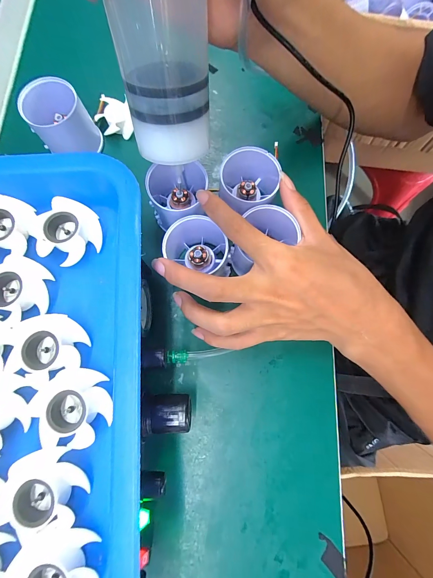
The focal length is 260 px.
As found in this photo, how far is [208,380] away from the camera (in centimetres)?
23.3

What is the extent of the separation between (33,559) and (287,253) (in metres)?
0.220

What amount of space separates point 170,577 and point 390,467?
1.558 ft

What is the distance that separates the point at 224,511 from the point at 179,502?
1.44 inches

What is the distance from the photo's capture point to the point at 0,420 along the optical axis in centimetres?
15.7

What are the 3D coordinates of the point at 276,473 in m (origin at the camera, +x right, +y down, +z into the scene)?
(0.049, 0.152, 0.217)

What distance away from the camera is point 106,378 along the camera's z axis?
0.547 feet

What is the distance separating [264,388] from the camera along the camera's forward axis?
232mm

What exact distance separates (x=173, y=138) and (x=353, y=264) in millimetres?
152

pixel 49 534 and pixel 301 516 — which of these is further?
pixel 301 516

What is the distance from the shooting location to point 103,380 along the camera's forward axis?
0.543ft

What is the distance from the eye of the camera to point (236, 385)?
0.231 metres

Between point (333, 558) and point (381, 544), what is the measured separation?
894mm

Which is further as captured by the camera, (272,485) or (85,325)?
(272,485)

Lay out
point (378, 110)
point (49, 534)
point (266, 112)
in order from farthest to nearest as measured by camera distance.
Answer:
point (266, 112), point (378, 110), point (49, 534)

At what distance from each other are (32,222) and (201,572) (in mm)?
285

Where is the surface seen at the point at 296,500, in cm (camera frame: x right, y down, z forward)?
(6.5, 17.1, 21.3)

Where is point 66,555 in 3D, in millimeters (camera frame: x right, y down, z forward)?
(-79, 141, 139)

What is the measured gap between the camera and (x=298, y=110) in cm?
29.0

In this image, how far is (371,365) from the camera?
21.0cm

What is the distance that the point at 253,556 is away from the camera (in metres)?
0.203

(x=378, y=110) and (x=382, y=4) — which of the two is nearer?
(x=378, y=110)

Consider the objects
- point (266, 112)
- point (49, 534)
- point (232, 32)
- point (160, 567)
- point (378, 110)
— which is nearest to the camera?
point (49, 534)
